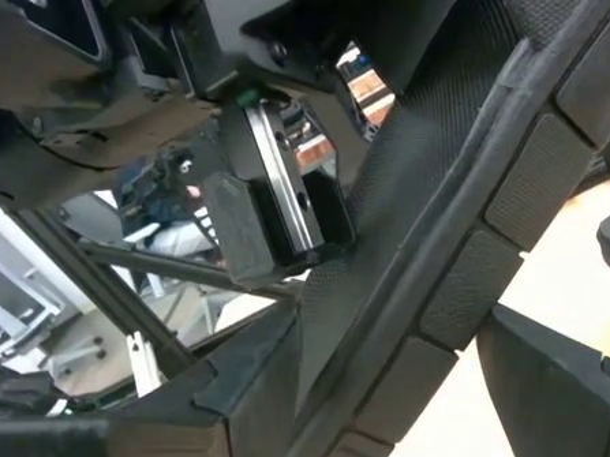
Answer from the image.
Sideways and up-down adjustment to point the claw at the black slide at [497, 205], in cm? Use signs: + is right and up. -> (+2.0, +2.9)
